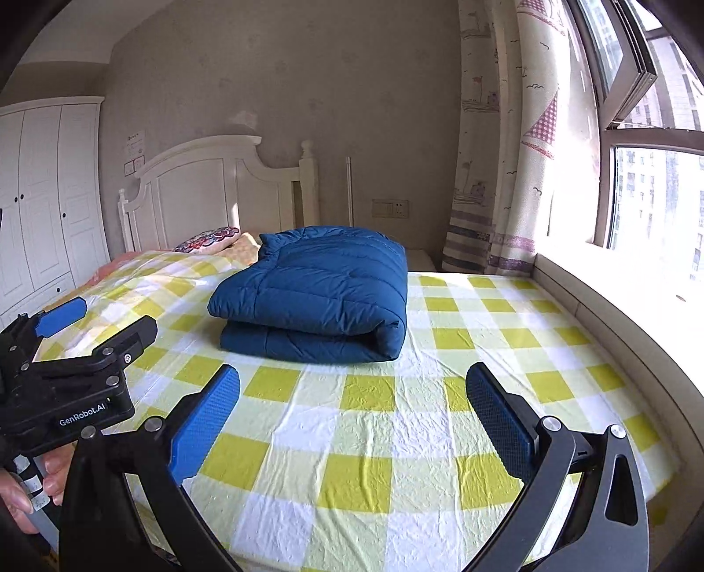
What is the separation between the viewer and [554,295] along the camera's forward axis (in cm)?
47.9

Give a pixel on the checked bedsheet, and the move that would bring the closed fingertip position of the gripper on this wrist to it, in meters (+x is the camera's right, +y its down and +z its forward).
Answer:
(352,462), offset (-0.002, 0.116, 0.079)

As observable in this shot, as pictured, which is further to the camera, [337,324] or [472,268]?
[472,268]

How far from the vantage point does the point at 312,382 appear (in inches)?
12.18

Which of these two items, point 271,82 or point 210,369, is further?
point 271,82

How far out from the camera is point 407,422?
0.819 ft

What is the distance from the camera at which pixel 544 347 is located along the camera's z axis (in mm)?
331

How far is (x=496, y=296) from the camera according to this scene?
19.73 inches

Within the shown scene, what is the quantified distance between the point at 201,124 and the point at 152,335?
1631 millimetres

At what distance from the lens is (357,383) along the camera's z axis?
0.307 meters

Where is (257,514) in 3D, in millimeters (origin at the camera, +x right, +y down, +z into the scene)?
(-78, 180, 154)

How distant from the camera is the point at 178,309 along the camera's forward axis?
48.3 centimetres

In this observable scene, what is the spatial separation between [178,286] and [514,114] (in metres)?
0.898

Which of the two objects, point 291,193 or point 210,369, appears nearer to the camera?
point 210,369

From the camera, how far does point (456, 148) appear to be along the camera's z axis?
3.569 ft

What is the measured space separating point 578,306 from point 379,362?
1.354ft

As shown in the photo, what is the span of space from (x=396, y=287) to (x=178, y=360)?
0.337 meters

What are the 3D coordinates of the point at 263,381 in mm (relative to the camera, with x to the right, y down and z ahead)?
(-111, 111, 310)
